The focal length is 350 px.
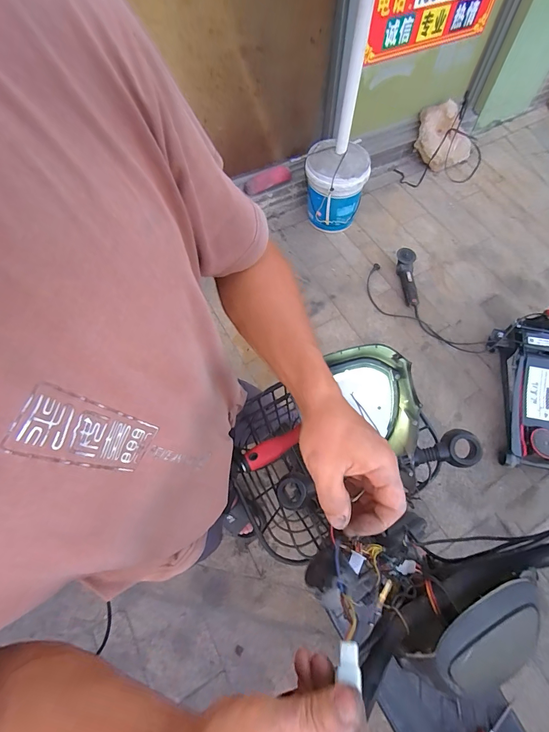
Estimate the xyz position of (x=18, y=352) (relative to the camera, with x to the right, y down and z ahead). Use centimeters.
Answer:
(-12.7, -0.7, 18.5)

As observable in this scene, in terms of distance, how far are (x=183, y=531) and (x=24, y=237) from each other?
350 millimetres

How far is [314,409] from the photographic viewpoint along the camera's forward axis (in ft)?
0.974

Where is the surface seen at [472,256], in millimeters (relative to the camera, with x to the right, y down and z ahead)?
(964, -531, 1586)

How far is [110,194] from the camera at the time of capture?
196 mm

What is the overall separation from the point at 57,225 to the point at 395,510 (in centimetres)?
29.2

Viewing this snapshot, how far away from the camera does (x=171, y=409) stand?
311mm

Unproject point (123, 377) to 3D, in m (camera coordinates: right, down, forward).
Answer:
(-0.100, 0.007, 0.244)

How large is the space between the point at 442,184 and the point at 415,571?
1.902 m

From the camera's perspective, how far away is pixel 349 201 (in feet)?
4.831

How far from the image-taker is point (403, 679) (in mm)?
769

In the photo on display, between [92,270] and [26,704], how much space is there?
311 mm

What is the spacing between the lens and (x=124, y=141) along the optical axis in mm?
197

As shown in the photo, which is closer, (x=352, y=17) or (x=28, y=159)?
(x=28, y=159)

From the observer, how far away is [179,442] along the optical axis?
34.4cm

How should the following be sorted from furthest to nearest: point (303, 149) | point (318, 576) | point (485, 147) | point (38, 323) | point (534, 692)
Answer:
point (485, 147) → point (303, 149) → point (534, 692) → point (318, 576) → point (38, 323)

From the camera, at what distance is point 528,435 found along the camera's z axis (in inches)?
46.59

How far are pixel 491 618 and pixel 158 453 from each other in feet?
1.119

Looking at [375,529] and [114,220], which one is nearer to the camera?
[114,220]

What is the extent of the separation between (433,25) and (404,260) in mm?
958

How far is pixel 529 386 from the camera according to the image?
1.230 metres

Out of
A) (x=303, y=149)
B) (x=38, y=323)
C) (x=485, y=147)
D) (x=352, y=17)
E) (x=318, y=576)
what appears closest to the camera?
(x=38, y=323)
